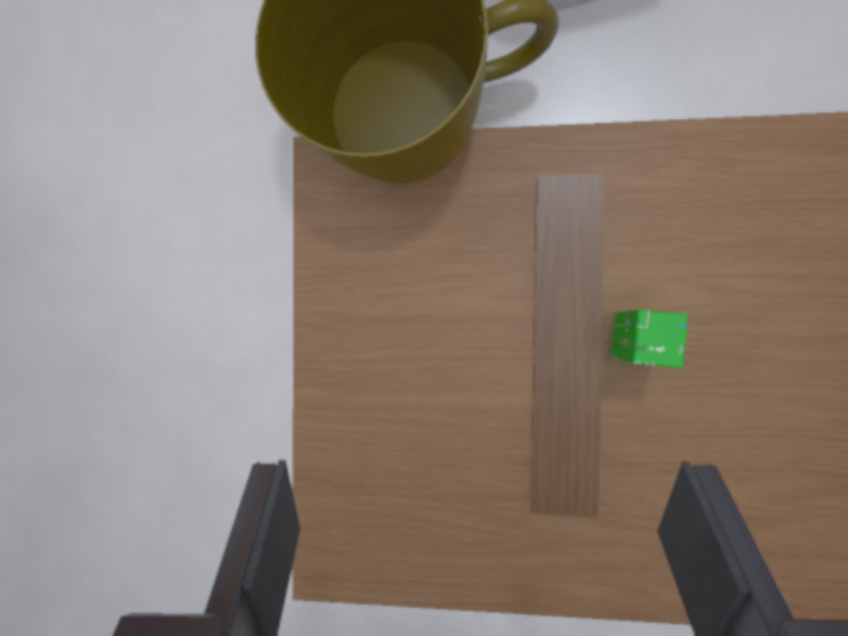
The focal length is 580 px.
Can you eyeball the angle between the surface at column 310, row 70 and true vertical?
approximately 7 deg
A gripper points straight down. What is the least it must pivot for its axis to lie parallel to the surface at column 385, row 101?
approximately 90 deg
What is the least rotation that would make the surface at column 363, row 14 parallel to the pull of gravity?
approximately 8 deg
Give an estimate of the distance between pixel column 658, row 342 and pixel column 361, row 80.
approximately 21 cm
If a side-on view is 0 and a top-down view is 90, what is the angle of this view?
approximately 82 deg
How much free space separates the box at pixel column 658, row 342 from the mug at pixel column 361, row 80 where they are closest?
approximately 11 cm
